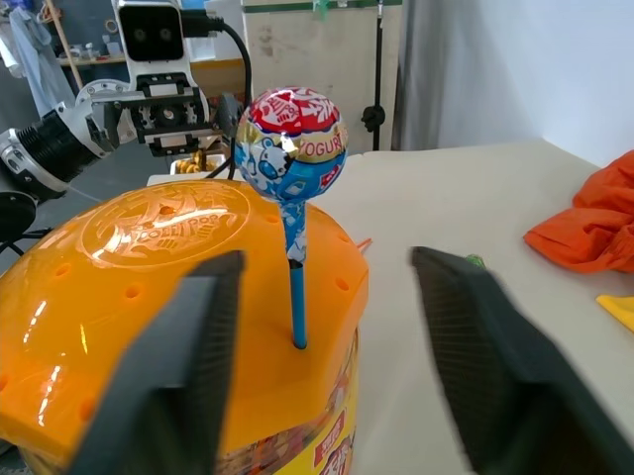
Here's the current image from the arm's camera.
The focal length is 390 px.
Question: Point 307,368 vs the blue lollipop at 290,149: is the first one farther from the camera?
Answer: Yes.

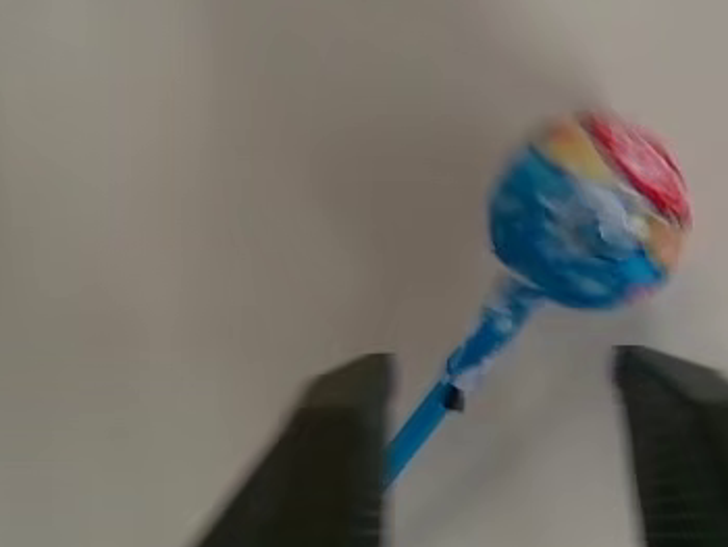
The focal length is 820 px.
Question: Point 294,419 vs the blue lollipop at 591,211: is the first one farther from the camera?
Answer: No.

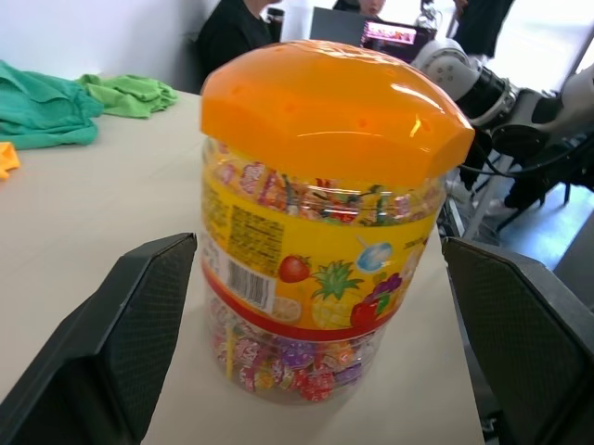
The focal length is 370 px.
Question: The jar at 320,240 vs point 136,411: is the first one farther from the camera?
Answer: Yes.

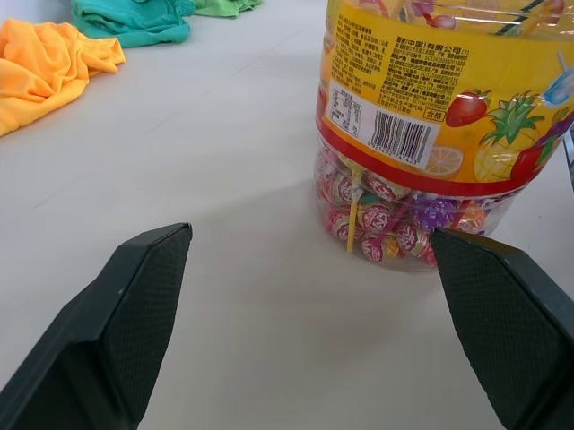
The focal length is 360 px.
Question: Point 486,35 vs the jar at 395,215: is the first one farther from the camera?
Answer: No.

